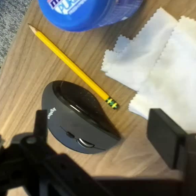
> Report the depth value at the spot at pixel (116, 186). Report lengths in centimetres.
8.6 cm.
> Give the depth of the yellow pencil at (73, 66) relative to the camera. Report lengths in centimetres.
29.0 cm.
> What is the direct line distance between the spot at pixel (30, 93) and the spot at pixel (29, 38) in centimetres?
7.6 cm.
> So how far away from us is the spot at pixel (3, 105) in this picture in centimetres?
36.5 cm.
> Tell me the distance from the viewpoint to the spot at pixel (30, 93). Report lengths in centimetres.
33.5 cm.
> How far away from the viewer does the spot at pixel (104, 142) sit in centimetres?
29.0 cm.
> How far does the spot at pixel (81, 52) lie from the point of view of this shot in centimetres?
28.4 cm.
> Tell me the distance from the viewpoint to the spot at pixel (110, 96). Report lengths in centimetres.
28.9 cm.
